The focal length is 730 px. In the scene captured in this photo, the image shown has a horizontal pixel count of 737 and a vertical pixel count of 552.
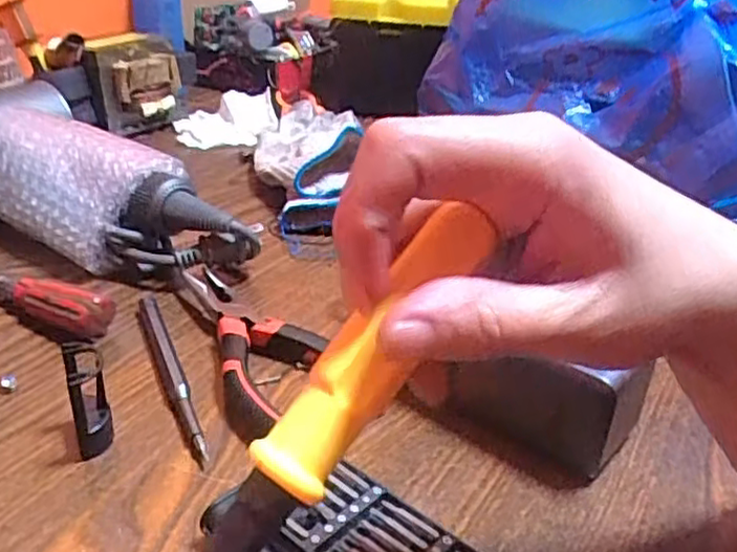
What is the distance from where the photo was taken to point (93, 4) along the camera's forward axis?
3.305 feet

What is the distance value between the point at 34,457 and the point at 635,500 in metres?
0.262

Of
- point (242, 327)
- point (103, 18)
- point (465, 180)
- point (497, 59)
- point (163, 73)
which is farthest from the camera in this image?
point (103, 18)

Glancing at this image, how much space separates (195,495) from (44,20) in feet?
3.299

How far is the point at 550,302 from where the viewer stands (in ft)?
0.571

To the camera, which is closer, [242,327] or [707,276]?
[707,276]

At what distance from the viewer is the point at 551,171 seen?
6.62 inches

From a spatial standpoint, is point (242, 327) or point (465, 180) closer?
point (465, 180)

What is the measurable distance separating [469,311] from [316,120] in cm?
49.5

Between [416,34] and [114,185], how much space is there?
36.9cm

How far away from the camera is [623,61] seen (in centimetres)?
44.2

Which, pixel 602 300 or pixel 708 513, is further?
pixel 708 513

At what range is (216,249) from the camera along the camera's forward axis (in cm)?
44.7

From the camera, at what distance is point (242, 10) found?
0.806 metres

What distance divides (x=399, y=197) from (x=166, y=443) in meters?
0.216

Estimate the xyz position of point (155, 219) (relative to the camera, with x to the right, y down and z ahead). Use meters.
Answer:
(-0.131, -0.035, 0.442)

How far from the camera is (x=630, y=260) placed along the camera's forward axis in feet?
0.581

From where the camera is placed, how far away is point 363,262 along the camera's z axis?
165 millimetres

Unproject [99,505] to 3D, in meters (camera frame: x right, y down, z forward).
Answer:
(-0.111, 0.094, 0.294)

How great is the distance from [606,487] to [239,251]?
0.250 m

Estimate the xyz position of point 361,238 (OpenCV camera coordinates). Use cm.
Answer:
(-0.2, -0.8, 16.1)

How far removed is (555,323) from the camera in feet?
0.565

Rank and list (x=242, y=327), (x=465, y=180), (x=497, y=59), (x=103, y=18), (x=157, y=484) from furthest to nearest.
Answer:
(x=103, y=18)
(x=497, y=59)
(x=242, y=327)
(x=157, y=484)
(x=465, y=180)
